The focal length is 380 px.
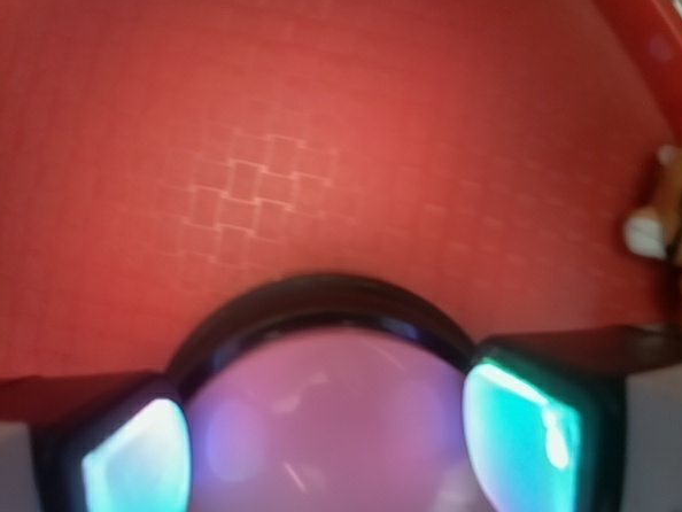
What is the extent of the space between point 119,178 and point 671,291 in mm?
156

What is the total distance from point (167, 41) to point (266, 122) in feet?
0.11

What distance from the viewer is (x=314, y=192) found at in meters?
0.10

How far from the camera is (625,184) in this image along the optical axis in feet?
0.34

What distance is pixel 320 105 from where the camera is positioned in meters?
0.10

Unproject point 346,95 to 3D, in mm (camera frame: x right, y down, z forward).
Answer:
(1, -41, 97)

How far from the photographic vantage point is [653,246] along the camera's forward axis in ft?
0.31

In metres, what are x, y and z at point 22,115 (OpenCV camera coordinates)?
(-0.082, -0.036, 0.089)

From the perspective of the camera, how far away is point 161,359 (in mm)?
93

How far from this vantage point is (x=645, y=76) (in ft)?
0.34

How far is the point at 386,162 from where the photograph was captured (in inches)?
3.86

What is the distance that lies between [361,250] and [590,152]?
0.07m

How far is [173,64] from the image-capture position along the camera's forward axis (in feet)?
0.30

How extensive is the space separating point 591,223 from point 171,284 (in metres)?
0.11

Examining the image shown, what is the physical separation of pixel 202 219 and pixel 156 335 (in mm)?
31

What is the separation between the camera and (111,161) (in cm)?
9.1

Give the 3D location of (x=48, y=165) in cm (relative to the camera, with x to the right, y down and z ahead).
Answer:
(-7.4, -2.3, 9.0)

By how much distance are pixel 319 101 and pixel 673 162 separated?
0.304ft
